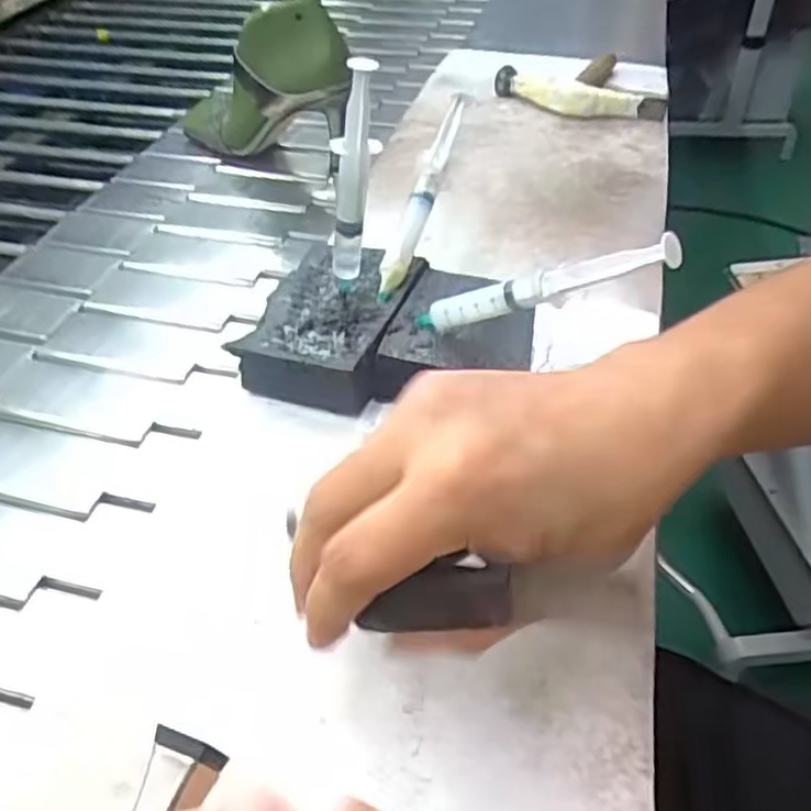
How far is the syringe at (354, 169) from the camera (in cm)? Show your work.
Opposite edges: (359, 56), (338, 280)
Physical size ≈ 12.5 cm
Apparent size = √((359 - 338)² + (280 - 56)²) = 225 px
Focal length ≈ 760 px
Distance = focal length × physical size / apparent size = 760 × 12.5 / 225 = 42.2 cm
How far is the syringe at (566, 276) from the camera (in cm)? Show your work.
Opposite edges: (419, 325), (680, 247)
Physical size ≈ 14.0 cm
Apparent size = √((680 - 419)² + (325 - 247)²) = 272 px
Distance = focal length × physical size / apparent size = 760 × 14.0 / 272 = 39.1 cm
